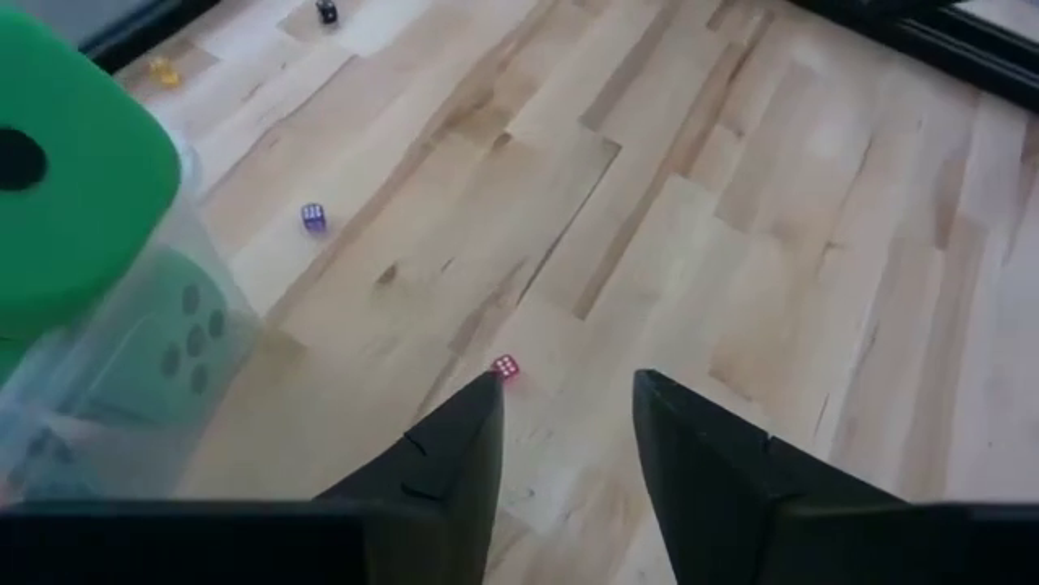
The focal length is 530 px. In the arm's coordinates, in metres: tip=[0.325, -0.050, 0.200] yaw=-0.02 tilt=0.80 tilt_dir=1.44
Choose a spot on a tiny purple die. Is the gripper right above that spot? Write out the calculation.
Tiny purple die: pixel (312, 215)
Going straight down, the gripper lands at: (501, 490)
Gap right in the image ~ -0.131 m
Gap up in the image ~ 0.173 m
Image right, in the arm's axes = (cos(yaw), sin(yaw)) = (cos(-0.02), sin(-0.02)) = (1.000, -0.020)
Image up, in the arm's axes = (-sin(yaw), cos(yaw)) = (0.020, 1.000)
Move = gap right * image right + gap up * image up = -0.131 * (1.000, -0.020) + 0.173 * (0.020, 1.000) = (-0.128, 0.176) m
Goal = tip + move = (0.325, -0.050) + (-0.128, 0.176) = (0.197, 0.126) m
Distance to move = sqrt((-0.128)**2 + 0.176**2) = 0.218 m
Lined up (within 0.02 m)? 0.218 >= 0.02, so no
